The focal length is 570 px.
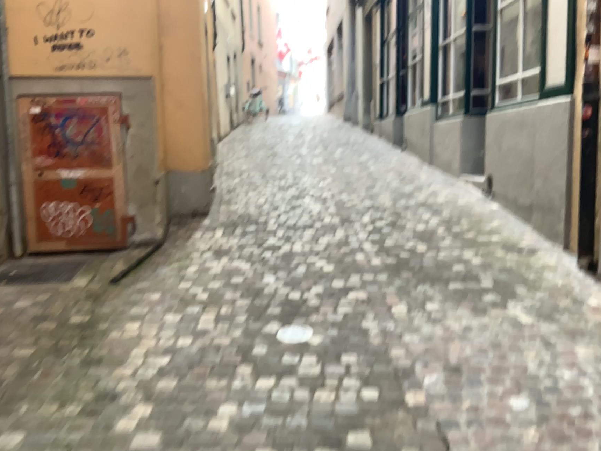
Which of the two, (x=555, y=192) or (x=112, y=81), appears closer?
(x=555, y=192)

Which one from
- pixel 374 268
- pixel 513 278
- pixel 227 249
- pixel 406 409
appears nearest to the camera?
pixel 406 409

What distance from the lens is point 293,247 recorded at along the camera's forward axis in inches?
182

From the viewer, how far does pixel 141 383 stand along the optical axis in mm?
2558

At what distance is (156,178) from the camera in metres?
4.85

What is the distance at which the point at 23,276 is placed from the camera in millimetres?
4025

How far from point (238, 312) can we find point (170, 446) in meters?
1.27

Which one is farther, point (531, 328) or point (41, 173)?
point (41, 173)

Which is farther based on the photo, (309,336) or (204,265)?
(204,265)

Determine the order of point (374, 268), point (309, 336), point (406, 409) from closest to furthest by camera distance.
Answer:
1. point (406, 409)
2. point (309, 336)
3. point (374, 268)

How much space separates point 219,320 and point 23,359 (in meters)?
1.02

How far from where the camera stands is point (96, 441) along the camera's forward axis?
215 cm

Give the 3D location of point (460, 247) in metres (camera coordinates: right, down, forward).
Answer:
(1.29, 0.17, 4.54)

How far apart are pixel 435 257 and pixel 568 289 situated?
0.98 meters

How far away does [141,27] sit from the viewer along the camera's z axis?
183 inches

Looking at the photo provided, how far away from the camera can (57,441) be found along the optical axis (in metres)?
2.15

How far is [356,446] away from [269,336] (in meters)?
1.01

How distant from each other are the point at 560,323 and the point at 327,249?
1875 mm

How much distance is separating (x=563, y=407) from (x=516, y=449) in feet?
1.31

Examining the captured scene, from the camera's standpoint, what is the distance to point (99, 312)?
3.32 meters

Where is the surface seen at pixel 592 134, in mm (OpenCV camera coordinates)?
(1951, -609, 3782)

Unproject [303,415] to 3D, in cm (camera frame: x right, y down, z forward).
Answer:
(1, 79, 235)

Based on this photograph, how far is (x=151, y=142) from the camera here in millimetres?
4796
